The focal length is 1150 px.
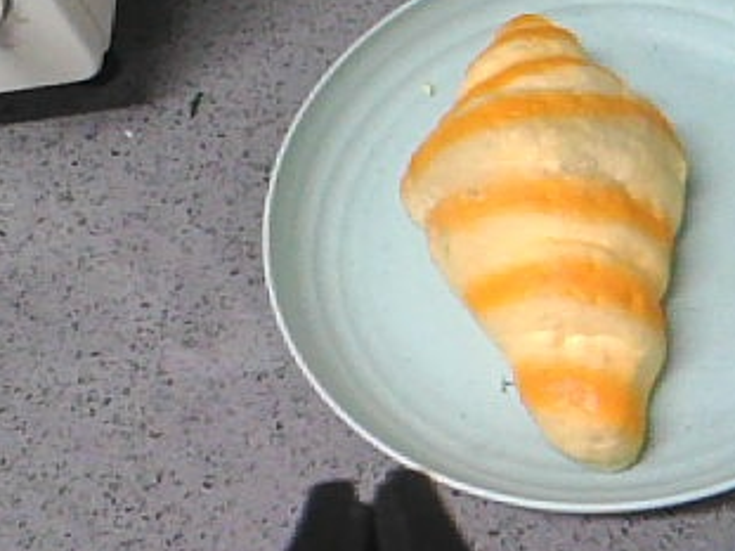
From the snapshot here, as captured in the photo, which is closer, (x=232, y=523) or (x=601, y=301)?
(x=601, y=301)

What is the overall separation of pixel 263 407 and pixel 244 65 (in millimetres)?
144

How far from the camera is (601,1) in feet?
1.30

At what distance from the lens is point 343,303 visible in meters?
0.37

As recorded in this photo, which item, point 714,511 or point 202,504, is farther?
point 202,504

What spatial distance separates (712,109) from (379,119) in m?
0.11

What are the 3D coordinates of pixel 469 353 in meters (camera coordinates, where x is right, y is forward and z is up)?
(0.031, 0.351, -0.024)

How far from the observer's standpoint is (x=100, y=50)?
408 millimetres

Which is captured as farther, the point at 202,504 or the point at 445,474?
the point at 202,504

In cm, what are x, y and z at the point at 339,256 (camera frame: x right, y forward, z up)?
(-0.9, 37.7, 0.6)

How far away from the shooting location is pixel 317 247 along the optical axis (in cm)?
37.6

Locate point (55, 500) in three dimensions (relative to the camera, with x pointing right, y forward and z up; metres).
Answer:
(-0.096, 0.361, -0.069)

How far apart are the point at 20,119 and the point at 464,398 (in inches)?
8.54

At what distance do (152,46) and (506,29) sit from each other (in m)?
0.15

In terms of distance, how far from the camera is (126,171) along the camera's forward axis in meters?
0.42

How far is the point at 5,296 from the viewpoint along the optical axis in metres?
0.41

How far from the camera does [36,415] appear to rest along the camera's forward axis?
37.9 cm

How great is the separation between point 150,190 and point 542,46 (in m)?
0.15

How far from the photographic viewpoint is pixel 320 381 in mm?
334

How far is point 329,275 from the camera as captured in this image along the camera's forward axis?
1.222ft

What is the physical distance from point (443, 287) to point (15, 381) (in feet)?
0.48

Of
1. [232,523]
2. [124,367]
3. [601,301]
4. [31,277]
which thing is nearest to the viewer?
[601,301]

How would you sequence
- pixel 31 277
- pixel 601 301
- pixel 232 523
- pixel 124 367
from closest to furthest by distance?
pixel 601 301
pixel 232 523
pixel 124 367
pixel 31 277
